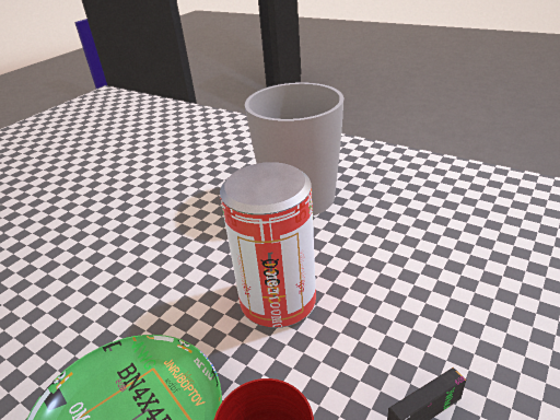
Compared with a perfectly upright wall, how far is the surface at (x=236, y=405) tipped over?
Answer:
about 6 degrees
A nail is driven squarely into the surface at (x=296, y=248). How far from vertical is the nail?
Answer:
about 90 degrees
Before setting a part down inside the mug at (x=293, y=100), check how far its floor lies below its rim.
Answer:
about 4.4 inches
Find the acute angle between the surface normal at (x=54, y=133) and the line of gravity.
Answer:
about 0 degrees
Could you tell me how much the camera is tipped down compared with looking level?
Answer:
about 35 degrees
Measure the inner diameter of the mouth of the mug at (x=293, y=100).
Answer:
about 3.6 inches
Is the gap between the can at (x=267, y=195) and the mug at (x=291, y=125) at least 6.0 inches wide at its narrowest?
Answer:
nope
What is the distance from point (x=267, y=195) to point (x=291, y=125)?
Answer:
about 5.1 inches
